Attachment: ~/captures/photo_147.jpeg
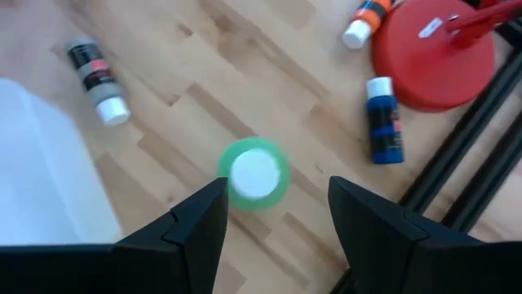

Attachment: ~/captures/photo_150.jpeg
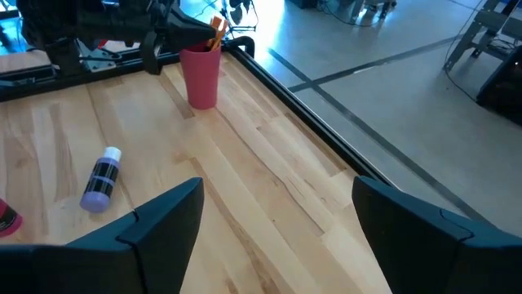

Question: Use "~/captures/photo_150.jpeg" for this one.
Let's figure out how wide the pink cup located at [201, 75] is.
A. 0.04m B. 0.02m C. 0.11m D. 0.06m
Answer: D

